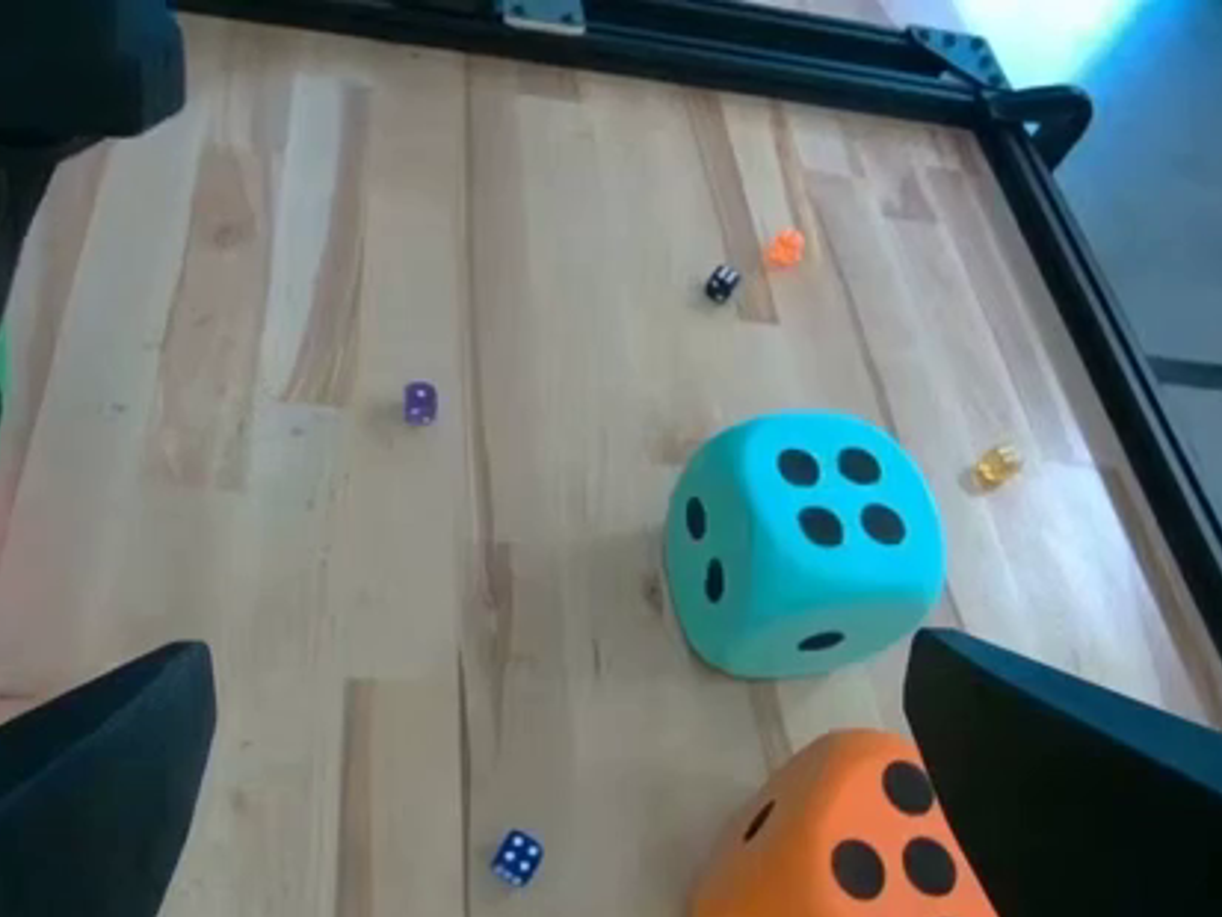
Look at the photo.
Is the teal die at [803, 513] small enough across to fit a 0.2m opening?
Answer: yep
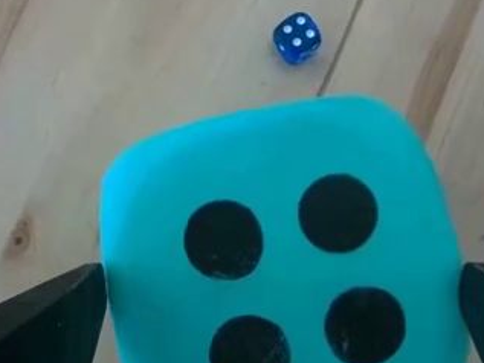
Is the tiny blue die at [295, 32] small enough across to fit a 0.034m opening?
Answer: yep
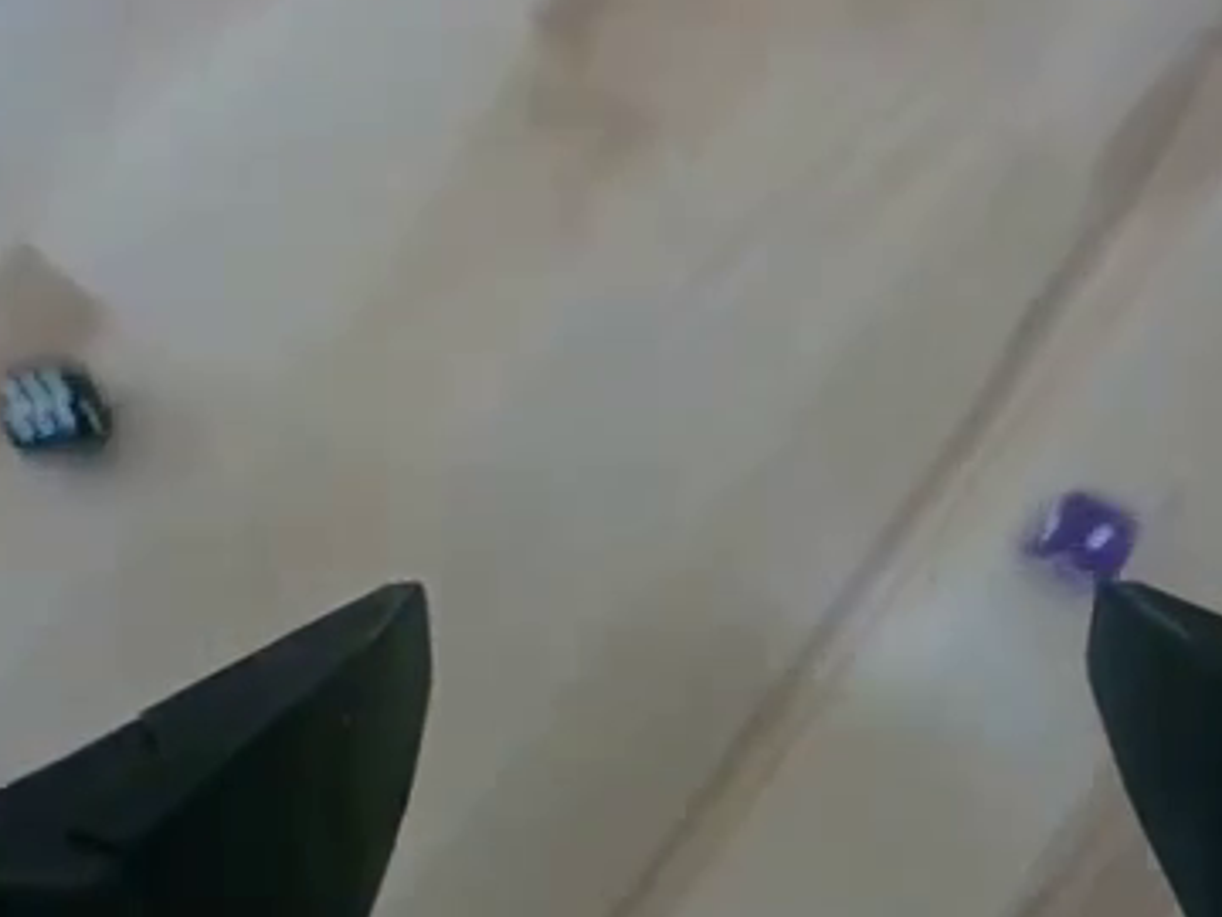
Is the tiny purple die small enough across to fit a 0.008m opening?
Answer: nope
